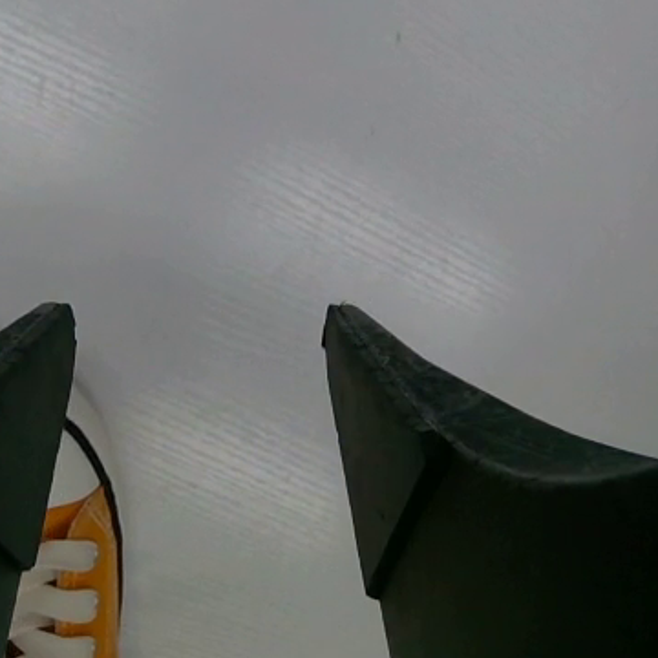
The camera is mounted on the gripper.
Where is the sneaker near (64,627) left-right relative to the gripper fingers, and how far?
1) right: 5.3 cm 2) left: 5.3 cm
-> 2)
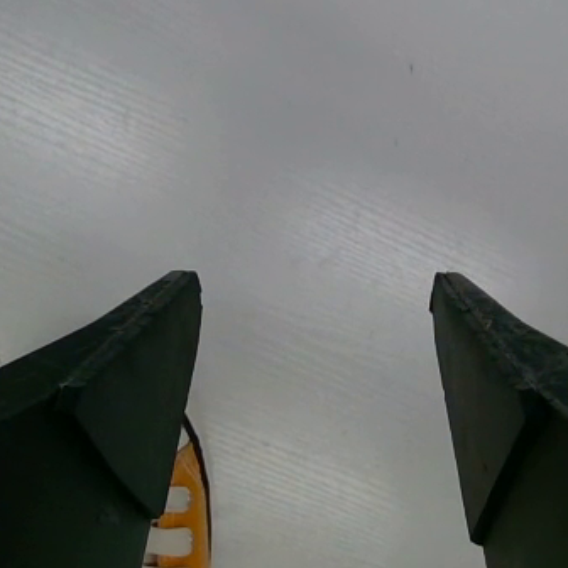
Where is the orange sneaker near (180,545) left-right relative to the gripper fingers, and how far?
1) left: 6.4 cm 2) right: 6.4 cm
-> 1)
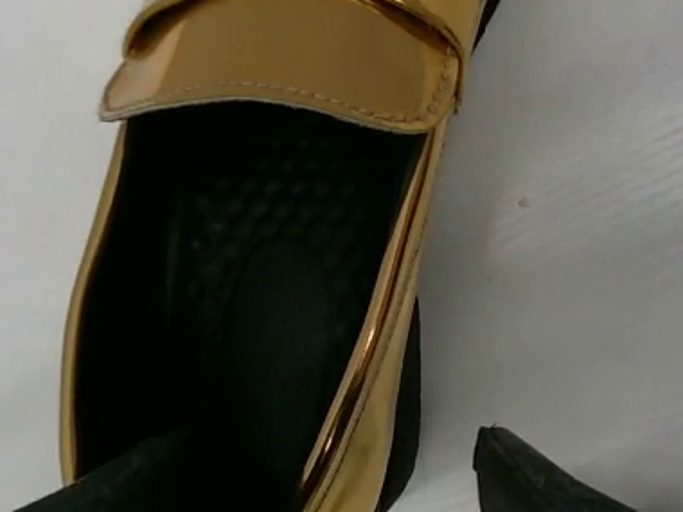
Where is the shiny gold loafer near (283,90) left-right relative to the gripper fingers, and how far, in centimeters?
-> Left: 0.9 cm.
